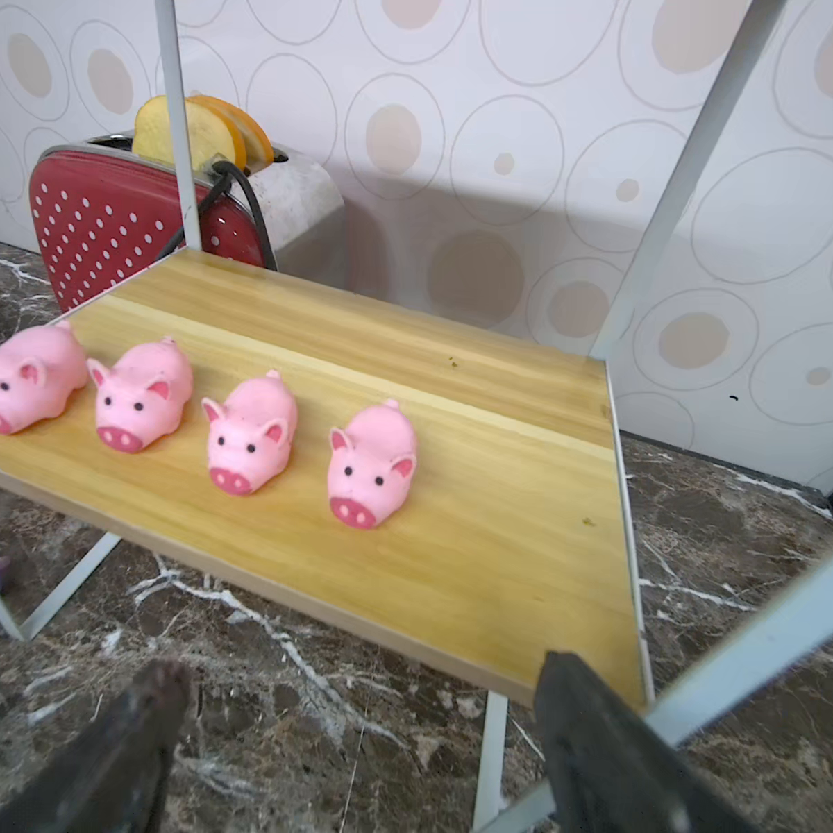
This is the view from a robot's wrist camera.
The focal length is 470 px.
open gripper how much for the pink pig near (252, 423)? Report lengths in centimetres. 3.1 centimetres
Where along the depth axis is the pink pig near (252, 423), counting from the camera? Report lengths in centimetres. 17.0 centimetres
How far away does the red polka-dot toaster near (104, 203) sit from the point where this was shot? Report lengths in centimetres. 36.2 centimetres
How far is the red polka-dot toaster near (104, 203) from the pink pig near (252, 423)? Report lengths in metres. 0.296 metres
